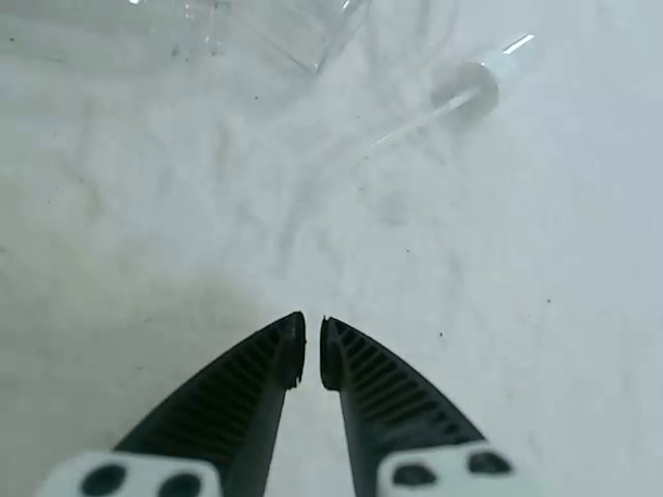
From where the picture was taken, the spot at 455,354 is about 17 cm away.
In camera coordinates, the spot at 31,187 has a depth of 15 cm.
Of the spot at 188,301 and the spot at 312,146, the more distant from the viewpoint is the spot at 312,146.
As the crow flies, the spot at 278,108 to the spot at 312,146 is 2 cm.
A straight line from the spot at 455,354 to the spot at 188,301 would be 10 cm long.
